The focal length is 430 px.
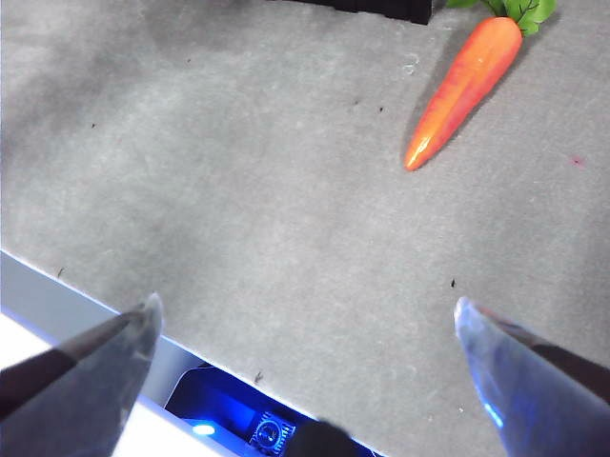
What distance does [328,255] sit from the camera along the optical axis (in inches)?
13.75

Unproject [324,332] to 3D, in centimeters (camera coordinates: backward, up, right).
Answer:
(-33.0, -8.1, 0.9)

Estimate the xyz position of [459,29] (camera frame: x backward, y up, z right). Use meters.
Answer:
(-0.392, 0.180, 0.134)

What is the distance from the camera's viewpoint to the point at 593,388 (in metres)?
0.08

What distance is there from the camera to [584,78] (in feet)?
1.15

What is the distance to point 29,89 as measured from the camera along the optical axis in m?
0.49

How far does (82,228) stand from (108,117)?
0.401 feet

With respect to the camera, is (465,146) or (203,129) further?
(203,129)

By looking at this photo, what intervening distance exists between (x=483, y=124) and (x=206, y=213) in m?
0.25

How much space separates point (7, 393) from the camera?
0.07 m

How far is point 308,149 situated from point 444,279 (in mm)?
163

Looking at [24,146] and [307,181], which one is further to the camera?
[24,146]

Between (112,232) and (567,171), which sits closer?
(567,171)

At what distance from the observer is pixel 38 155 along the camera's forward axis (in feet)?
1.49

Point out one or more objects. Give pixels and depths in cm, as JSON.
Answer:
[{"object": "carrot", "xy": [466, 81], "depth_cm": 34.1}]

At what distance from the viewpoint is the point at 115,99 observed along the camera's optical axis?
0.46 metres

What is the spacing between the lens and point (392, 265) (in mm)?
335

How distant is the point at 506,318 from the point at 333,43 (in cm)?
29.3
